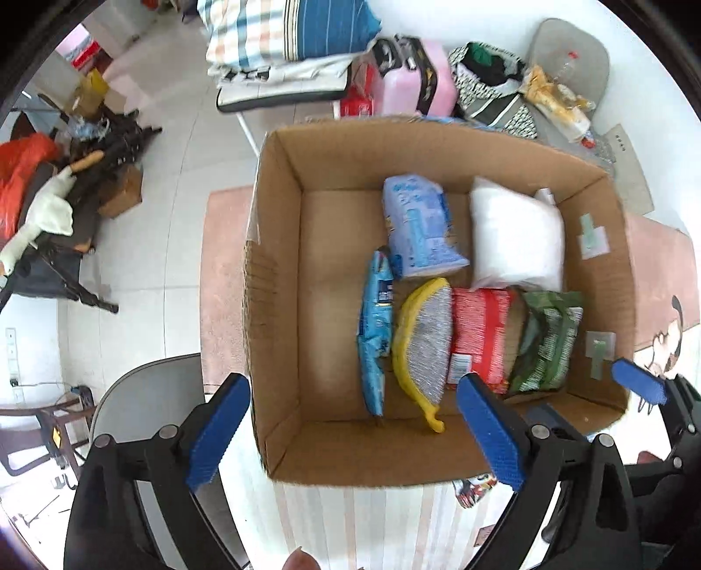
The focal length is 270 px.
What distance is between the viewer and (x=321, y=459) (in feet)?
0.56

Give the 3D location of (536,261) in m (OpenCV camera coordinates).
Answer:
(0.167, -0.032, 0.202)

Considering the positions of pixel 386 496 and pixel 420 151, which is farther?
pixel 386 496

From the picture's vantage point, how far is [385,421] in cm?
23.6

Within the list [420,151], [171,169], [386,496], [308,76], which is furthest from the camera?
[171,169]

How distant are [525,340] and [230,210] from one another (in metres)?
0.35

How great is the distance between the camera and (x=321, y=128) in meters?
0.17

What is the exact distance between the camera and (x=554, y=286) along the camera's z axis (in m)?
0.21

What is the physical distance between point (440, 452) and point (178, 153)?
1.57 metres

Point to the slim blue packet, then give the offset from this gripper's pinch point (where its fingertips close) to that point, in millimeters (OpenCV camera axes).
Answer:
(373,333), offset (19, -2, 101)

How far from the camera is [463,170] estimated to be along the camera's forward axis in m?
0.22

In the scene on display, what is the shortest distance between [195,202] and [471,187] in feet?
3.87

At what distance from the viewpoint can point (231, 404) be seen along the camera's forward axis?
89mm

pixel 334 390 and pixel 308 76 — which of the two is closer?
pixel 334 390

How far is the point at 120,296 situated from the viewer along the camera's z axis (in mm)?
1007

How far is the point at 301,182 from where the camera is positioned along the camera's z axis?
0.24 metres

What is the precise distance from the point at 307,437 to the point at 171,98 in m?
2.04

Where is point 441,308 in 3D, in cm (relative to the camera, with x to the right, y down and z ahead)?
(7.5, 1.0, 21.9)
